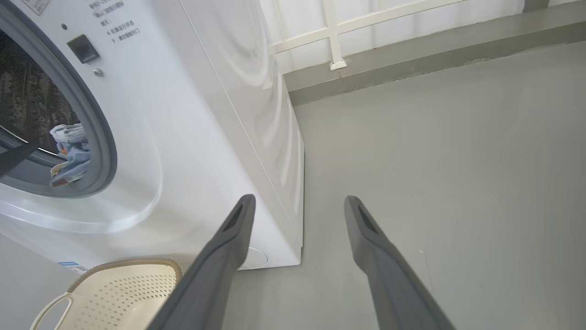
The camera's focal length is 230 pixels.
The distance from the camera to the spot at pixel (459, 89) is 69 cm.
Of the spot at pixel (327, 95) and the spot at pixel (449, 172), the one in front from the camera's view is the spot at pixel (449, 172).
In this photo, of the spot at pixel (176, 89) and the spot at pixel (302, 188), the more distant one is the spot at pixel (302, 188).
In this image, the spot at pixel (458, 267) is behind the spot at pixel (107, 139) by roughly 8 cm.
